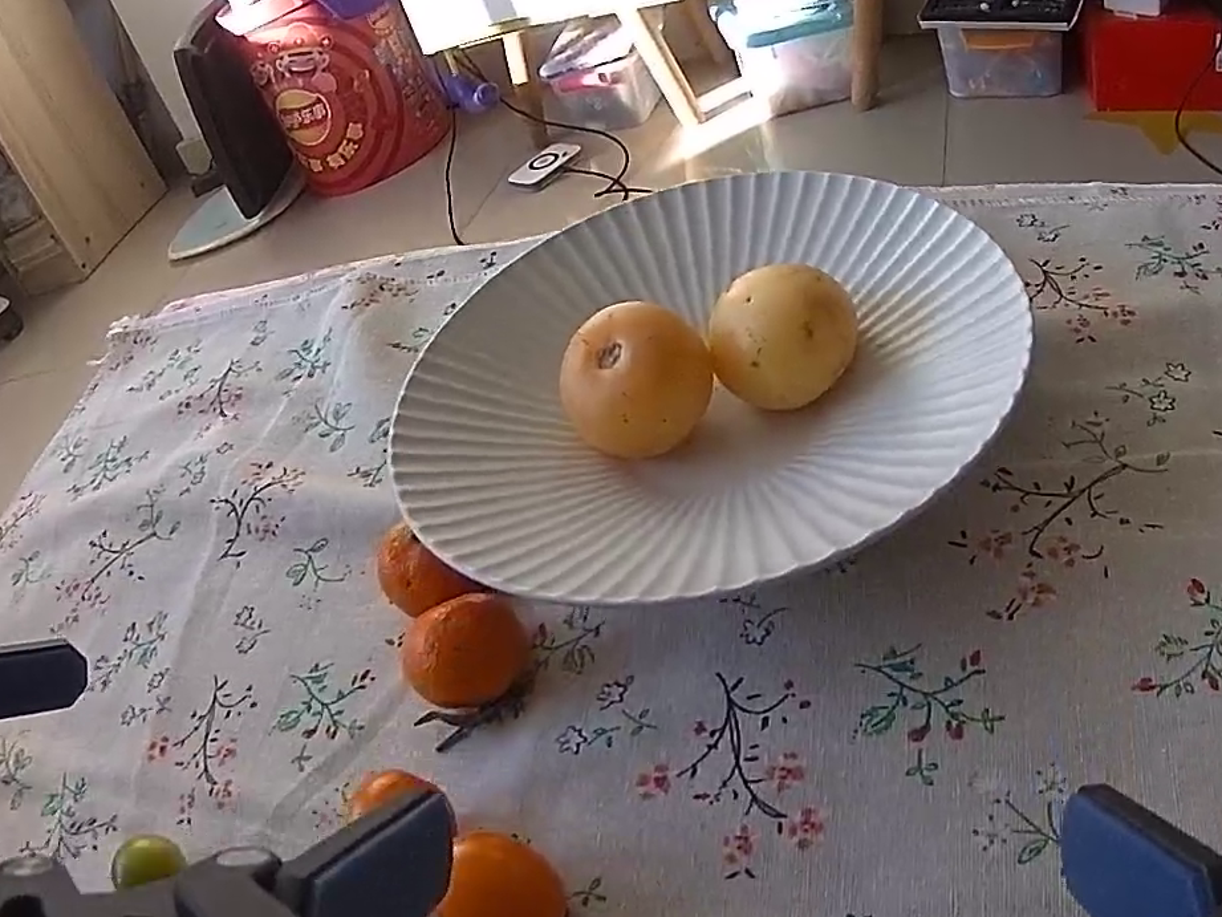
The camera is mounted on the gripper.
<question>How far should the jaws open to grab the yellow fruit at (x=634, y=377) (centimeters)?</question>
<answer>5.0 cm.</answer>
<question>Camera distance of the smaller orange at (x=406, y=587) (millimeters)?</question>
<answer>305 mm.</answer>
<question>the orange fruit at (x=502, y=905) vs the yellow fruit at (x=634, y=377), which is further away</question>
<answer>The yellow fruit.</answer>
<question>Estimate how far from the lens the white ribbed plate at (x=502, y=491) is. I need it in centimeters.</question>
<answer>30.4 cm.</answer>
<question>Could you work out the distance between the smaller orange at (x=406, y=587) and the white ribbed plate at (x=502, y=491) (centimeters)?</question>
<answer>4.5 cm.</answer>
